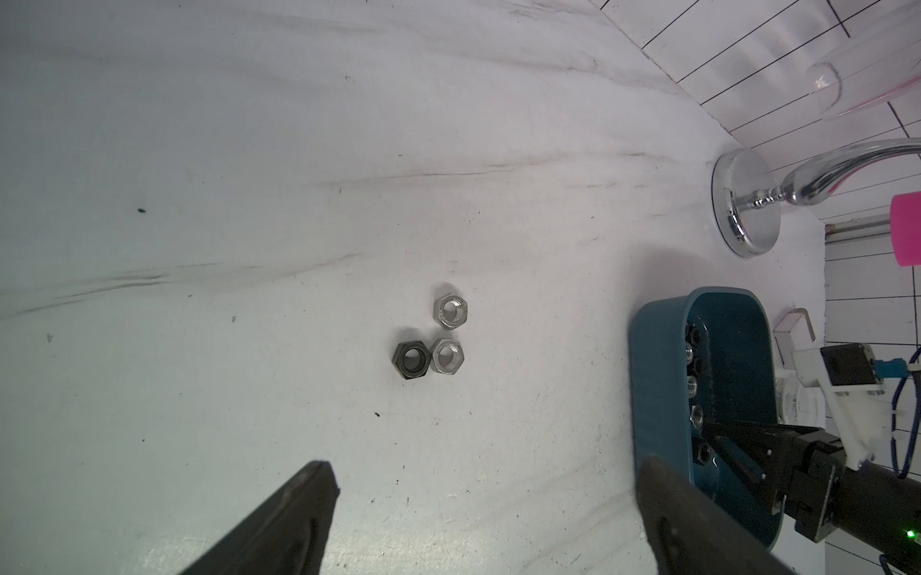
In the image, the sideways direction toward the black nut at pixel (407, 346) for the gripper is left.
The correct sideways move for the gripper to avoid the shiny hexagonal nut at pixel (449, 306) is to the right.
